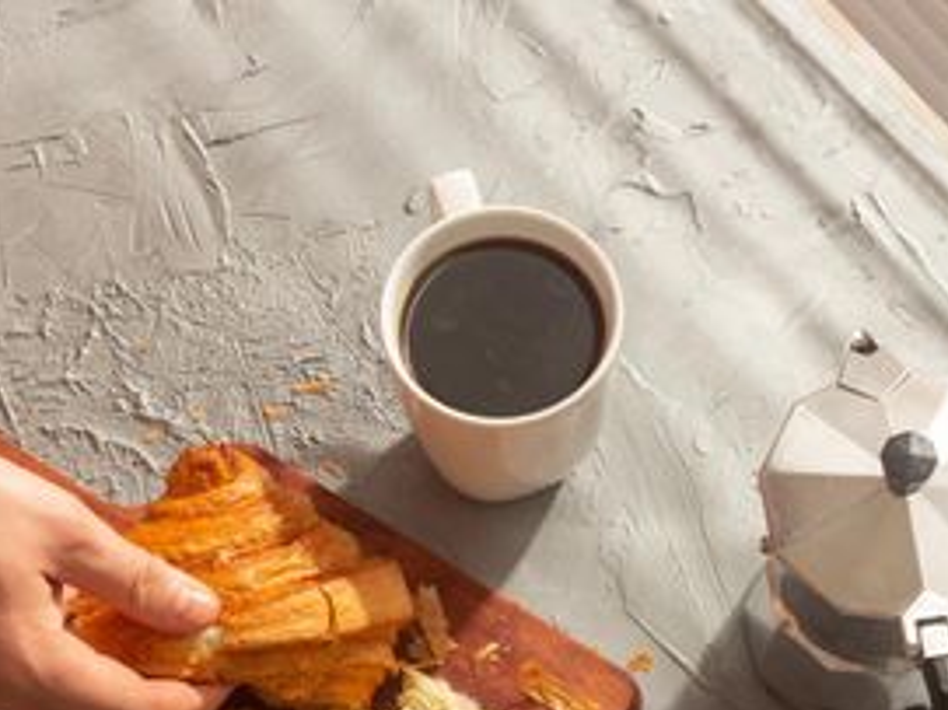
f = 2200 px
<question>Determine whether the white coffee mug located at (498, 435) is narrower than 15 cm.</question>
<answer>Yes</answer>
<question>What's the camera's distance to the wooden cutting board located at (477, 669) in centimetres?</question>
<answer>73.0</answer>
